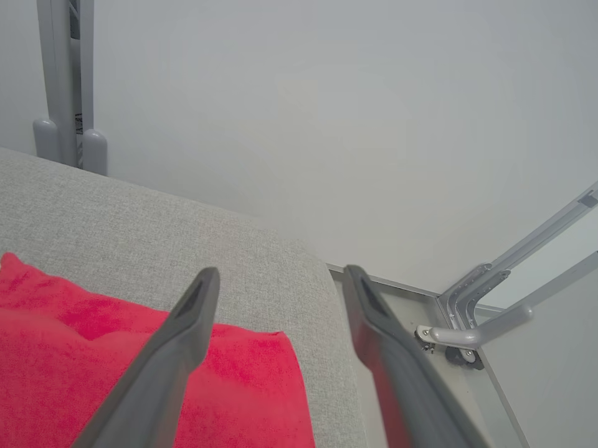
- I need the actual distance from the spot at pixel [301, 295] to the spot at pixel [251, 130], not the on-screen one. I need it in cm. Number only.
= 31.4
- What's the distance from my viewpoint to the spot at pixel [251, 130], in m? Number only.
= 0.519
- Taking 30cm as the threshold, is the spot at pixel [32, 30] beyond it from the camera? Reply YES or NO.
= YES
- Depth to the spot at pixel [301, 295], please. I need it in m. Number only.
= 0.319
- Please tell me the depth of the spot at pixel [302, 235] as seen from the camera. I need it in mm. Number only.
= 661
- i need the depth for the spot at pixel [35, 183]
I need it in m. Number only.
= 0.272
